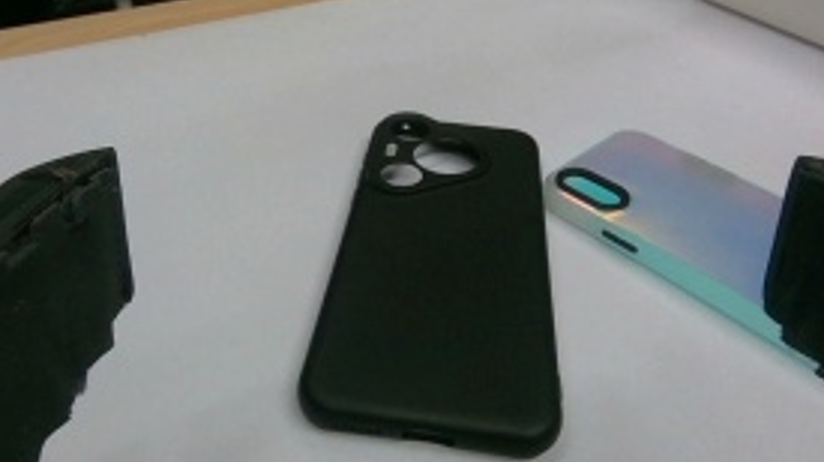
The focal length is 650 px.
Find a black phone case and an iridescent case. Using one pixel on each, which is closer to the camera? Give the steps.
Black phone case: pixel (432, 361), depth ≈ 19.9 cm
Iridescent case: pixel (678, 214), depth ≈ 27.0 cm
Compare the depths: 19.9 < 27.0
Answer: black phone case
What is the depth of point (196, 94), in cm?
34.9
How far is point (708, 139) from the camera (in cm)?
32.9
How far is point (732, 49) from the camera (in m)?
0.42
